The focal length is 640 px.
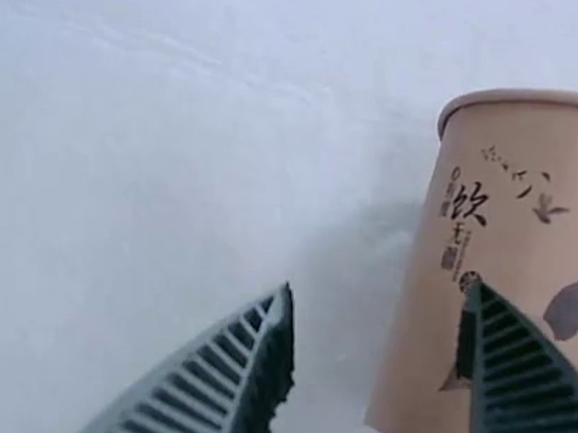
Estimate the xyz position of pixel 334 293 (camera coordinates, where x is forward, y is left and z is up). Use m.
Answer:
(0.189, -0.013, -0.022)

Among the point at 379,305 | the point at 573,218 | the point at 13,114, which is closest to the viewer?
the point at 573,218

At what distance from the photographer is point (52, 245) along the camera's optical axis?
0.21m

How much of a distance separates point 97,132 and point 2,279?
0.187 ft

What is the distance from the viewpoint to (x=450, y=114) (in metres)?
0.17

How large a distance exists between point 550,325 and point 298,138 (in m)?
0.10

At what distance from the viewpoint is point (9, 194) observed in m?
0.22

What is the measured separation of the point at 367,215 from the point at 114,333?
3.31 inches

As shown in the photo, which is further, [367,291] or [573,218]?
[367,291]

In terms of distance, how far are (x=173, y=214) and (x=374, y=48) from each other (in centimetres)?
9.0

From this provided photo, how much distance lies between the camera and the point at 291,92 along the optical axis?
21.9 centimetres

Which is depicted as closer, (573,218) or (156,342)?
(573,218)

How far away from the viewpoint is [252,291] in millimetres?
194

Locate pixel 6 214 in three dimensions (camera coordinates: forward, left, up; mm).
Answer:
(219, 94, 1)

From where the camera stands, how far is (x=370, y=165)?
0.667 ft

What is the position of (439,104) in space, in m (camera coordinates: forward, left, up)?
(0.207, -0.050, 0.037)

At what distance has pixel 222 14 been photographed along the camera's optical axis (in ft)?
0.78

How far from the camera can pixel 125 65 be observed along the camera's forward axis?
0.774 feet

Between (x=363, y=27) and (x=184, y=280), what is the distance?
0.11 metres

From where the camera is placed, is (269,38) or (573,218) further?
(269,38)

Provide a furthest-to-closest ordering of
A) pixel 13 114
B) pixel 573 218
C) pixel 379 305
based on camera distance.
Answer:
1. pixel 13 114
2. pixel 379 305
3. pixel 573 218

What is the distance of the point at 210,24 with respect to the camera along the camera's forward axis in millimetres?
237

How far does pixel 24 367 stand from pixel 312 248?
9.2cm
